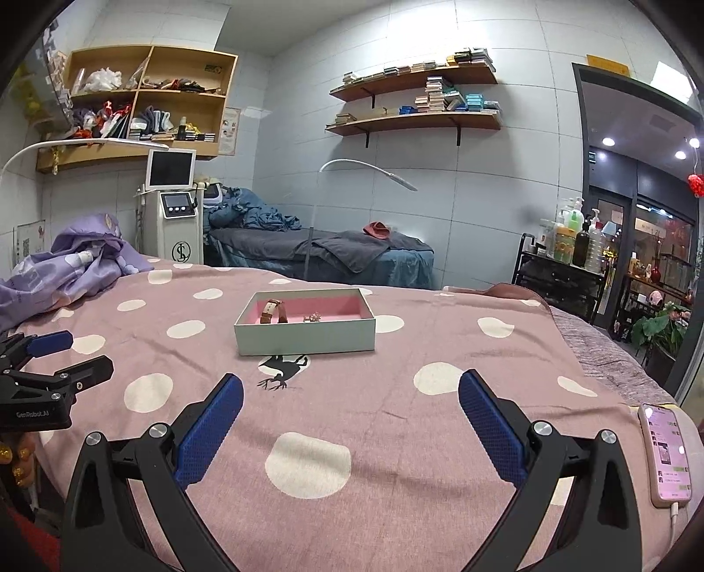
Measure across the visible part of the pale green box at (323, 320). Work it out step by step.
Real size ≈ 19.5 cm
Edge pixels: (234, 326), (375, 318)
Apparent size = √((375 − 234)² + (326 − 318)²) = 141 px
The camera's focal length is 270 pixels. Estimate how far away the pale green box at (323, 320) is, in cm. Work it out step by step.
Depth = focal length × real size / apparent size = 270 × 19.5 / 141 = 37.3 cm
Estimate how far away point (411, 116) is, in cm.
127.8
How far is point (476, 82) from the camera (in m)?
1.08
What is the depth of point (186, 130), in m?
1.36
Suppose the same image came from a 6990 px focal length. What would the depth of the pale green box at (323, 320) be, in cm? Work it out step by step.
Depth = focal length × real size / apparent size = 6990 × 19.5 / 141 = 966.7 cm
